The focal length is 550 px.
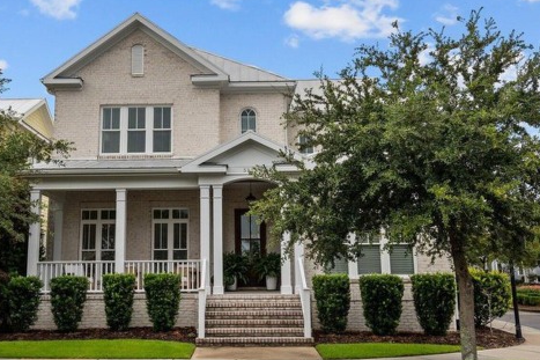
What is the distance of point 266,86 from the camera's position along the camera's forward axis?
1954cm

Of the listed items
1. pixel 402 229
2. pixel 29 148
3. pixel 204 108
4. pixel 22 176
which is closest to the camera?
pixel 402 229

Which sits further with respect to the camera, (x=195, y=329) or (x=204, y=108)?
(x=204, y=108)

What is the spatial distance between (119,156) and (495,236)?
12481 millimetres

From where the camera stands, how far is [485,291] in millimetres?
16022

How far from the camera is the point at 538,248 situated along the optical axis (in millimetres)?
25990

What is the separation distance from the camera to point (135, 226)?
58.9ft

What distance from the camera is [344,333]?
14.7 m

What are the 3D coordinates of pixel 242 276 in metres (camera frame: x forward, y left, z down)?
(17.06, 0.89, 2.95)

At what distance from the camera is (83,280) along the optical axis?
14.9 meters

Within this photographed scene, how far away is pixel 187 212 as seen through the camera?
18263 millimetres

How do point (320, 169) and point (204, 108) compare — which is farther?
point (204, 108)

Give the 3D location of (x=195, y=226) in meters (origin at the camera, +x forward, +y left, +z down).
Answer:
(18.11, 2.47, 1.52)

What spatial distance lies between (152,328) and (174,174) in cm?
438

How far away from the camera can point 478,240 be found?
418 inches

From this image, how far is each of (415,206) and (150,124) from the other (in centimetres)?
1167

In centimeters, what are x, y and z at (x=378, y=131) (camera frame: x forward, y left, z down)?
(881, -169, -77)

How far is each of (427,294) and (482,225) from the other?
22.5 feet

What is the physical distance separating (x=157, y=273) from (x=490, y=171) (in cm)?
938

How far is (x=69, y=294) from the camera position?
48.1 ft

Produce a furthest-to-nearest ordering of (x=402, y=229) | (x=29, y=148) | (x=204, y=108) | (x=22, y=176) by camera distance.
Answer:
1. (x=204, y=108)
2. (x=22, y=176)
3. (x=29, y=148)
4. (x=402, y=229)

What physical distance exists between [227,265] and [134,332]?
363 centimetres

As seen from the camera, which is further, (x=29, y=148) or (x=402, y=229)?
(x=29, y=148)
